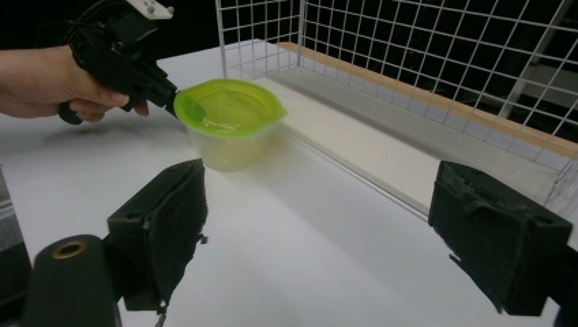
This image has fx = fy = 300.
### Is the spot at column 286, row 308 less than 50 centimeters out from the lens?
Yes

### Is the spot at column 319, row 66 less than 100 centimeters out from the lens?
Yes

### Is the spot at column 311, row 188 less than 70 centimeters out from the lens?
Yes

### Is the spot at column 100, row 232 less than 40 centimeters out from the lens?
Yes

